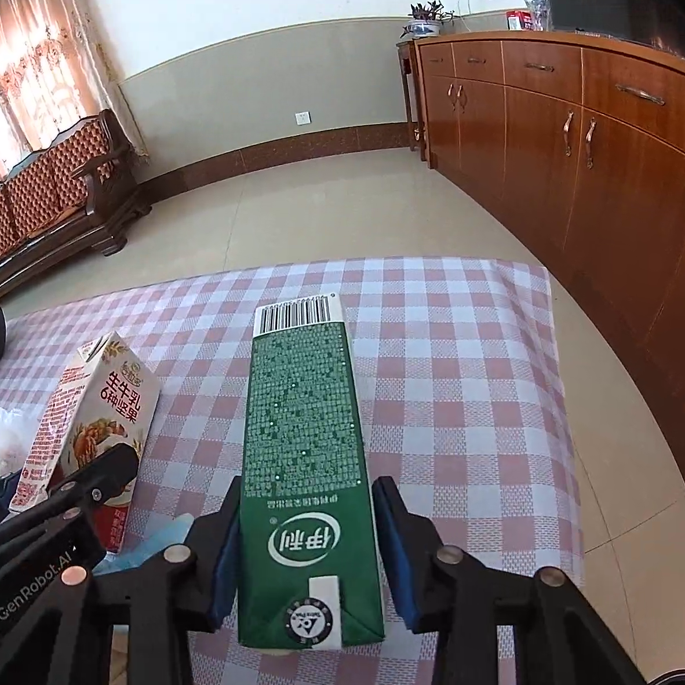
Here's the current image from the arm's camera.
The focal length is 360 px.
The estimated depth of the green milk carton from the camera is 3.2 in.
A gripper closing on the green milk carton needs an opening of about 1.4 in.
